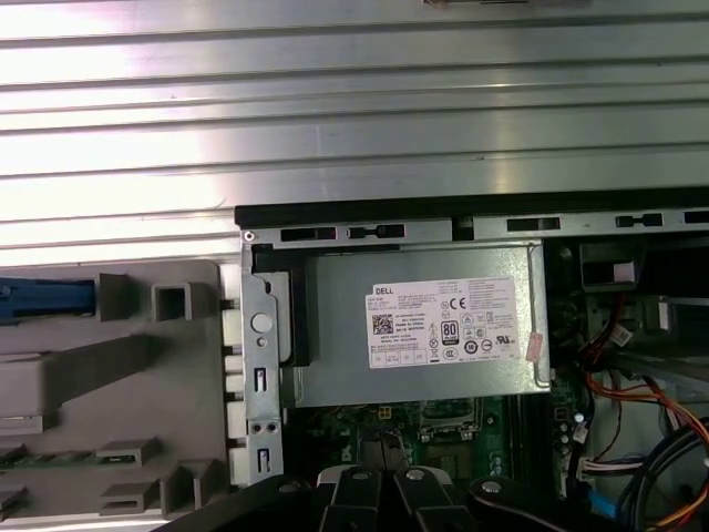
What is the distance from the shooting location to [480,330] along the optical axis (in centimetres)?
22.3

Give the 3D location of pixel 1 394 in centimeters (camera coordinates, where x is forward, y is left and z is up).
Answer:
(22.9, 18.7, -6.5)

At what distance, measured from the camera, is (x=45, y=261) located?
14.78 inches

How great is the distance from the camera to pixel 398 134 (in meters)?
0.386

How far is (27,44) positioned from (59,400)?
0.327 m

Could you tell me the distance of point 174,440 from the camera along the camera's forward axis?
367 mm

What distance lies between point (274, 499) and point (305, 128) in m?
0.337

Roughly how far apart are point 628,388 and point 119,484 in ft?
1.361

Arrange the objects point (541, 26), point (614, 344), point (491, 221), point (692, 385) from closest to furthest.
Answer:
point (491, 221) → point (692, 385) → point (614, 344) → point (541, 26)

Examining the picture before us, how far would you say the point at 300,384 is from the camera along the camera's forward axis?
0.723ft

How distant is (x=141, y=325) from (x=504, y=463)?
12.81 inches

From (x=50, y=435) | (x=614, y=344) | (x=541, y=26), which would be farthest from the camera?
(x=541, y=26)

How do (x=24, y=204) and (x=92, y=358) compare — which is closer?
(x=92, y=358)

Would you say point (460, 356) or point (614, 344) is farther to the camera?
point (614, 344)

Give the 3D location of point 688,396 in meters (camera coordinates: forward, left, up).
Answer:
(0.315, -0.243, -0.091)

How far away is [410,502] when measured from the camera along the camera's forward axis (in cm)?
9.8

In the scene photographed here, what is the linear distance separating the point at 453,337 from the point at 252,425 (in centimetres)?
10.7

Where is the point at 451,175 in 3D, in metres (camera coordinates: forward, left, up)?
(0.386, -0.085, 0.084)

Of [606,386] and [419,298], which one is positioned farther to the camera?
[606,386]

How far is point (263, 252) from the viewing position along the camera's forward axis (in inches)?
8.34

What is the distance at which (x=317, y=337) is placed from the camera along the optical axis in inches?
8.70

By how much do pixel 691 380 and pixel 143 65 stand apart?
18.84 inches

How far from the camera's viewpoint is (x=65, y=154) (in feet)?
1.243
